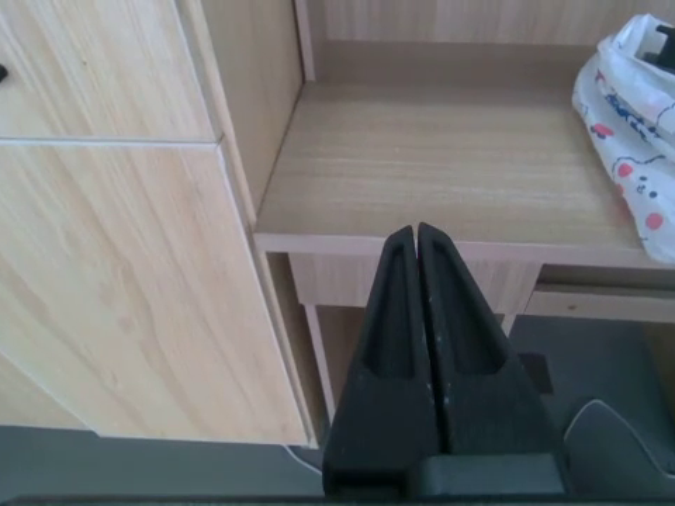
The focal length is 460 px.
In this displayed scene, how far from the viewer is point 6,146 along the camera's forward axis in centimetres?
40.0

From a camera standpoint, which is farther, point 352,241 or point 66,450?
point 66,450

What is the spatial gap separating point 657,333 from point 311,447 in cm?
77.3

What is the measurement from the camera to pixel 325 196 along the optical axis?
48.3 centimetres

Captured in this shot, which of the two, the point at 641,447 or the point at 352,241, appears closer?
the point at 352,241

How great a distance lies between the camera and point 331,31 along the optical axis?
2.271 feet

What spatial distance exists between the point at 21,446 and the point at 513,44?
1.083 metres

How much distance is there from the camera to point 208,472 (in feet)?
2.693

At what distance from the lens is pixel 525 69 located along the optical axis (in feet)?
2.064

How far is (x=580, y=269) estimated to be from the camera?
491mm

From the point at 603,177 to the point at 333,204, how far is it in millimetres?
296

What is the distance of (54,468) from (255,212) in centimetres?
70.4

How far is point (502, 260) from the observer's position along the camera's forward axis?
1.456 ft

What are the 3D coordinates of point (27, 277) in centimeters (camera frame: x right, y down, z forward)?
(-33.7, 2.7, 52.4)

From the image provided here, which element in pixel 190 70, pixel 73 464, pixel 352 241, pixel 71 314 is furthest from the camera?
pixel 73 464

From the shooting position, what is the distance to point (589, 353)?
972 mm

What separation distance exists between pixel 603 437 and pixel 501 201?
678mm

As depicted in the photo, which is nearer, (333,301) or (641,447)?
(333,301)

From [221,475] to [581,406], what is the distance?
0.712 metres

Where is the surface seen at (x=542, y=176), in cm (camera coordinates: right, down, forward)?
(22.3, -8.3, 48.9)

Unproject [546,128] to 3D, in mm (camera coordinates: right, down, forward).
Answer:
(253, -150, 542)

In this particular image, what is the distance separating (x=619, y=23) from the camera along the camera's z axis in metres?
0.644

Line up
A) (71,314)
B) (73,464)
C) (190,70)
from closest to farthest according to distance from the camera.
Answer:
(190,70) < (71,314) < (73,464)
